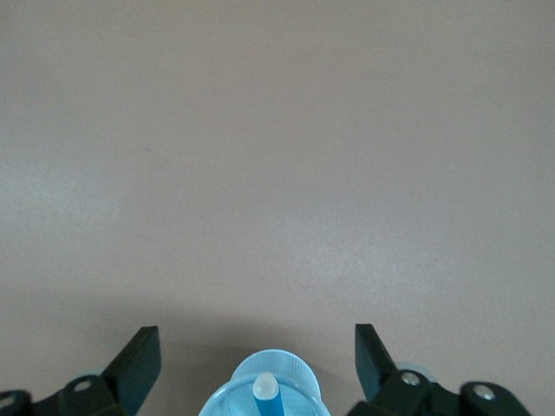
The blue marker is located 5.0 centimetres from the end effector's fingertips.
